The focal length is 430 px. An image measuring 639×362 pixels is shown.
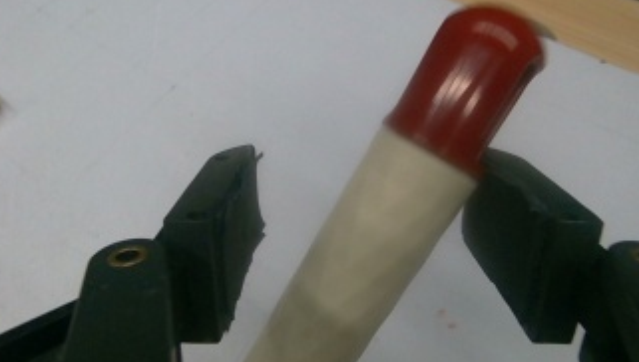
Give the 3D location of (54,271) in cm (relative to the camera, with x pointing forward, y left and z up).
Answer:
(19.5, 11.7, -4.0)

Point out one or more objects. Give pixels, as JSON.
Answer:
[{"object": "red cap", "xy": [468, 84]}]

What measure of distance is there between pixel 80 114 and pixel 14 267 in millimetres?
86

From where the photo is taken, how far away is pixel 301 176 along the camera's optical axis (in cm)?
21.6

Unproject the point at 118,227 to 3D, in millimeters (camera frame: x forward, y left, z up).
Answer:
(205, 94, -22)

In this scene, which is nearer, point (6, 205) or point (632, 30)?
point (6, 205)

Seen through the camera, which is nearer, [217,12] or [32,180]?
[32,180]

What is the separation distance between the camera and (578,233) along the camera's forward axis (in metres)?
0.072

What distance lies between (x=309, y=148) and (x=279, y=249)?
0.056 m

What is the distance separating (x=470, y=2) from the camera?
29.9 centimetres

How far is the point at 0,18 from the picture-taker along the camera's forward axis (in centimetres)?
27.6

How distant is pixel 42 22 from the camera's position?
0.273 meters

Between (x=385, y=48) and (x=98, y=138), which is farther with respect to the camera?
(x=385, y=48)

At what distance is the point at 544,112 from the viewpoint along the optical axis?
233mm

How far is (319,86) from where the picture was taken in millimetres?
244

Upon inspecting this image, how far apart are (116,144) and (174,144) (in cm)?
3.0

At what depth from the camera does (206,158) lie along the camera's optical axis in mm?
222

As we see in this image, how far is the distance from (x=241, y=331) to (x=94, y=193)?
0.101m
